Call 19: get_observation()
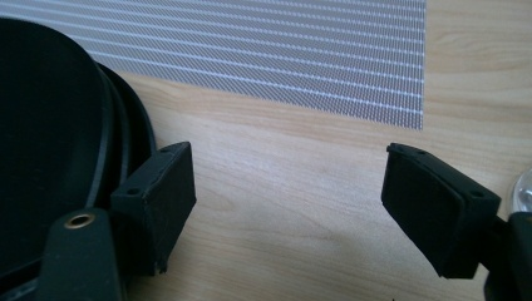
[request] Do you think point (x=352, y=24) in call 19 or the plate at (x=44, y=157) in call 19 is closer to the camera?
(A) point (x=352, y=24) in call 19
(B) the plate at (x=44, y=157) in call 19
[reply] B
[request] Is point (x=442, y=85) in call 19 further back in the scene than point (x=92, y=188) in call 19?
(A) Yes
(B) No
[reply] A
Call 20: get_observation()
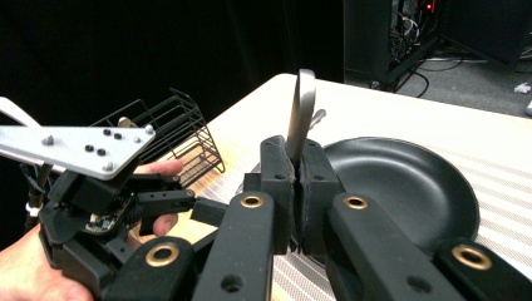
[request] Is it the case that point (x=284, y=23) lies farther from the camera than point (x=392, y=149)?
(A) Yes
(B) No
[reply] A
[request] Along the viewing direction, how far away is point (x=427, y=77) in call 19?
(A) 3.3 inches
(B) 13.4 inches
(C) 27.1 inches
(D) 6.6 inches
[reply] D
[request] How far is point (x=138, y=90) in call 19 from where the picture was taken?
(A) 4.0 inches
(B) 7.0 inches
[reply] B
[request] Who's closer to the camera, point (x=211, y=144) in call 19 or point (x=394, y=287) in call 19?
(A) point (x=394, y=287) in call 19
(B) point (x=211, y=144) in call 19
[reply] A
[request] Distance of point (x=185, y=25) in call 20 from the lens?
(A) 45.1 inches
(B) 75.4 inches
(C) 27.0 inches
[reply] A
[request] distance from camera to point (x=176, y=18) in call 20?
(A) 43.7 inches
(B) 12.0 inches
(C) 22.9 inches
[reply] A
